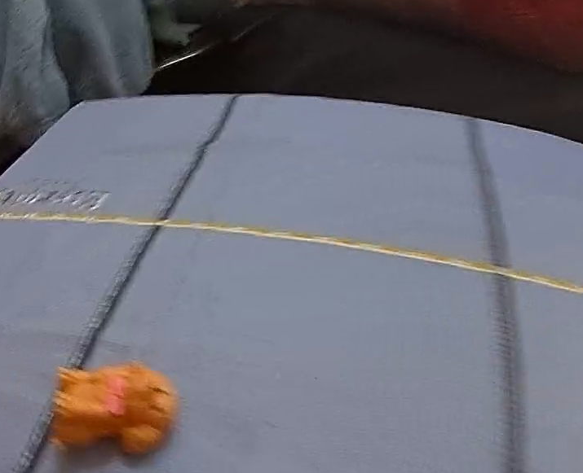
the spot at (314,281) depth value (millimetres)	212
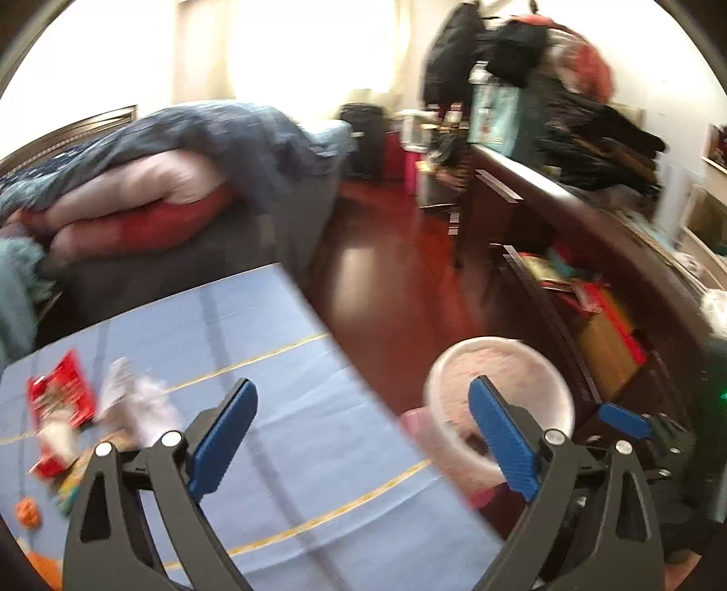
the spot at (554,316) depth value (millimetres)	562
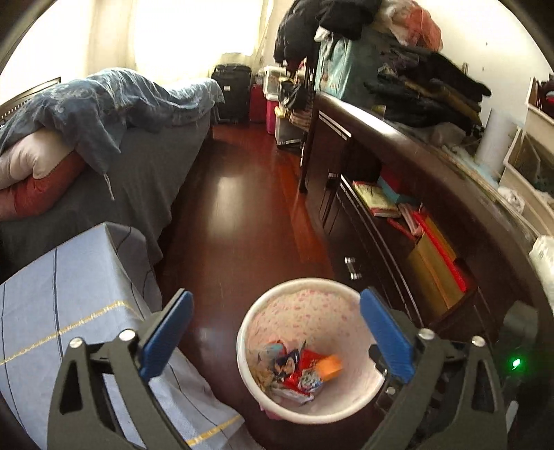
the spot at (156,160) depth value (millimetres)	618
